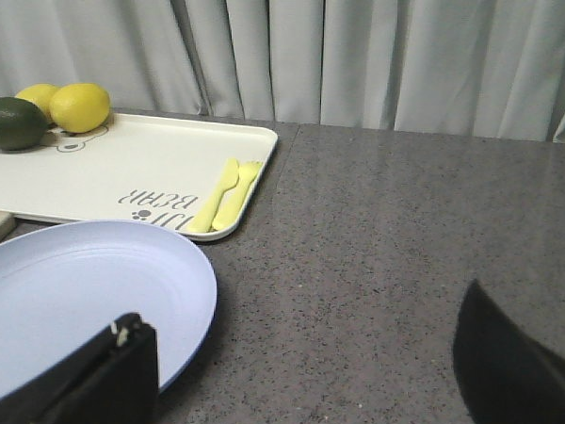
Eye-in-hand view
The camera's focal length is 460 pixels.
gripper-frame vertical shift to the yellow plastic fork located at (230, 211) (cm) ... down 9.8
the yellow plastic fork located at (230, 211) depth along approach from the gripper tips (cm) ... 36.5
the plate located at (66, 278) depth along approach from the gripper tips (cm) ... 27.1
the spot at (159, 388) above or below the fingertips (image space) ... below
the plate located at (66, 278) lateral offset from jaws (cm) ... left 20.7
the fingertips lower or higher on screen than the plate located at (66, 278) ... lower
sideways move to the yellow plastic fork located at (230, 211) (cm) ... left 7.2
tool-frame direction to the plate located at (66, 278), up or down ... down
